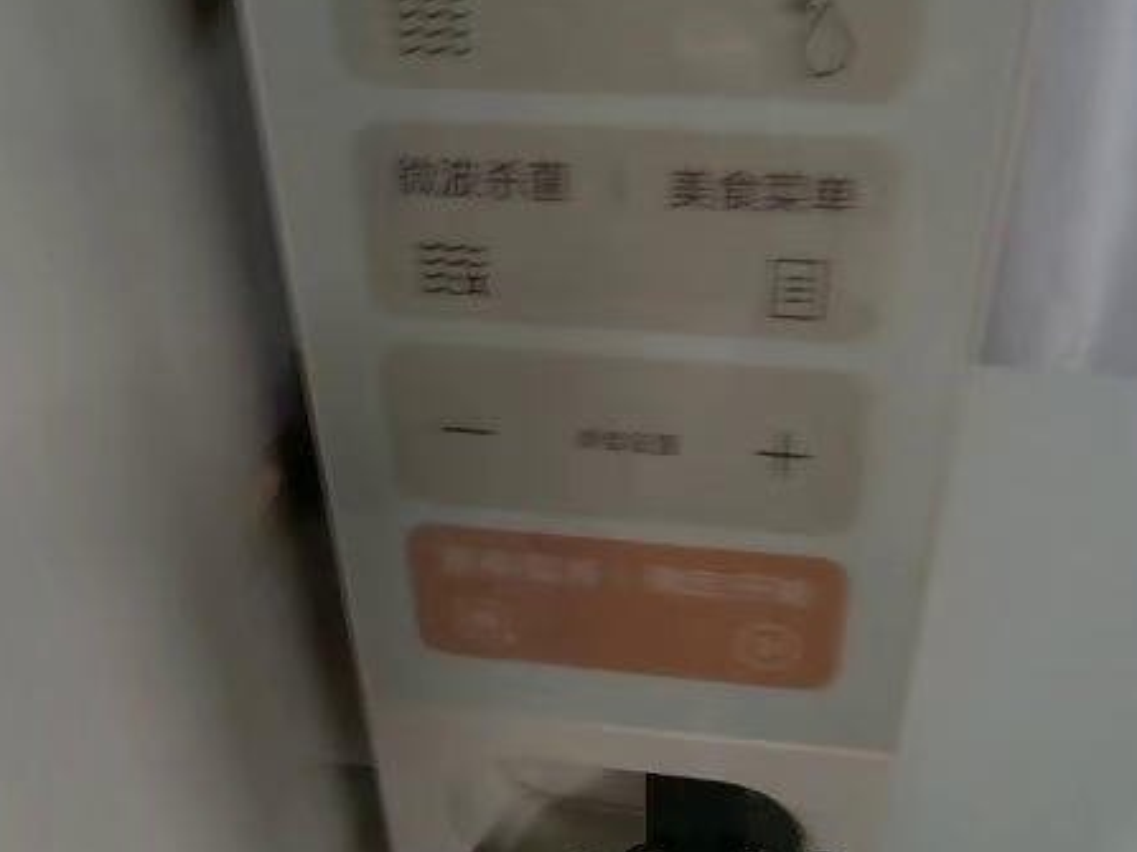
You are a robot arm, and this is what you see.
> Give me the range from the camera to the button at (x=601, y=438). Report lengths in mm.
I'd say 122 mm.
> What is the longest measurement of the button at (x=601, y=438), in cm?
I'd say 5.8 cm.
